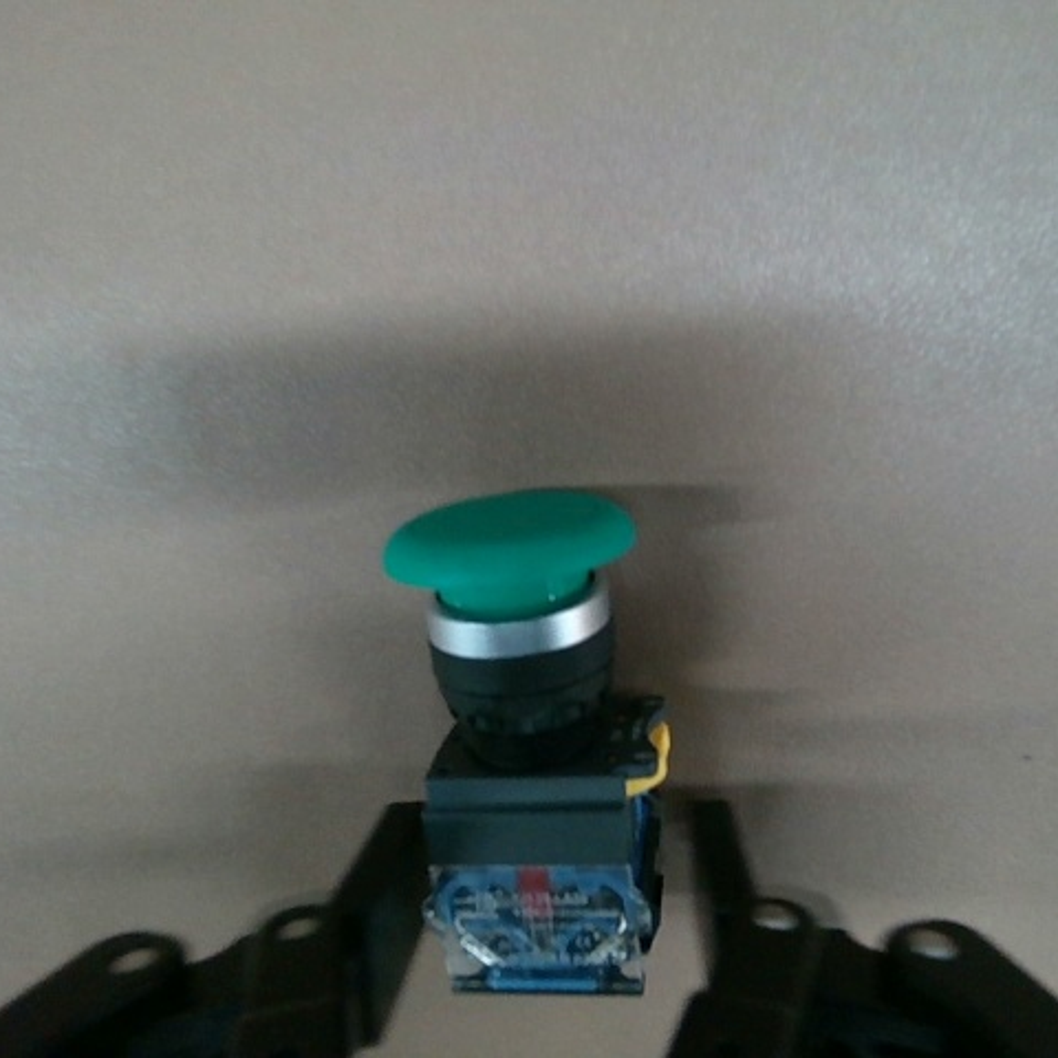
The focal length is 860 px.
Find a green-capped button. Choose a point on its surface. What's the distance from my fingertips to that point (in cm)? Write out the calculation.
Where the fingertips would meet: pixel (557, 843), depth ≈ 16.4 cm
Green-capped button: pixel (512, 556), depth ≈ 12.1 cm
Ahead = object depth − fingertip depth = 12.1 − 16.4 = -4.3 cm
Right of the fingertips ≈ -0.4 cm
Down from the fingertips ≈ -5.6 cm
Total distance = √(ahead² + right² + down²) = √((-4.3)² + (-0.4)² + (-5.6)²) = 7.1 cm
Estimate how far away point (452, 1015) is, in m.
0.168
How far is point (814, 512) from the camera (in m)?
0.140
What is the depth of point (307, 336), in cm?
14.3
